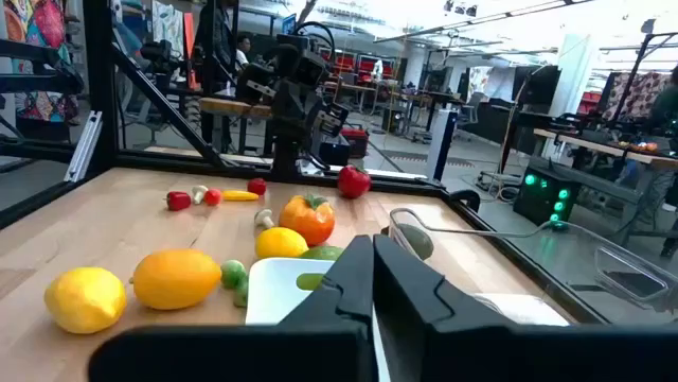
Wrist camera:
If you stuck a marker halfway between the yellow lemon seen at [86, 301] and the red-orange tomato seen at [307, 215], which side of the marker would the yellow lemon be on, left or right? left
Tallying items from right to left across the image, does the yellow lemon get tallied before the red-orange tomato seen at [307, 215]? no
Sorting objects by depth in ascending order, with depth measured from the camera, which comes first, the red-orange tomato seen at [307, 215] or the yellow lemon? the yellow lemon
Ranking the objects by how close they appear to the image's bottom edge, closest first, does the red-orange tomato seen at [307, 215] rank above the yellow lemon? no
